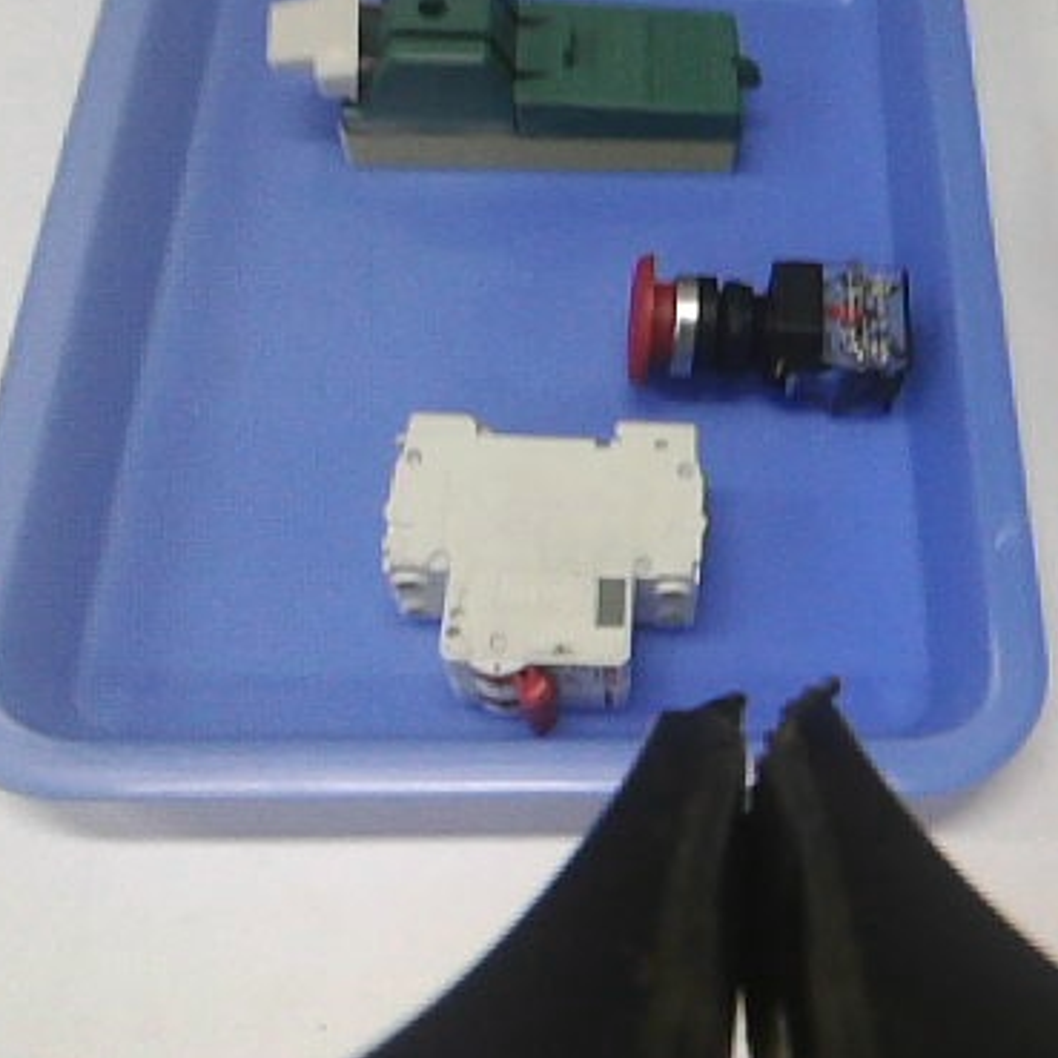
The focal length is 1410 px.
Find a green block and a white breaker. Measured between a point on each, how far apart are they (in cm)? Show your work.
Green block: pixel (554, 64), depth ≈ 41.1 cm
White breaker: pixel (554, 566), depth ≈ 33.4 cm
Gap in the image plane ≈ 14.1 cm
Depth gap = 41.1 - 33.4 = 7.7 cm
Distance = sqrt(gap in the image plane^2 + depth gap^2) = sqrt(14.1^2 + 7.7^2) = 16.1 cm
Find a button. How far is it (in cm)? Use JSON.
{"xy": [772, 325], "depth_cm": 38.0}
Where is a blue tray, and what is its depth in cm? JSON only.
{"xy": [170, 368], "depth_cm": 38.0}
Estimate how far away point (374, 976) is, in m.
0.323
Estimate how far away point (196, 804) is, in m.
0.312
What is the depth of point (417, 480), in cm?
34.1
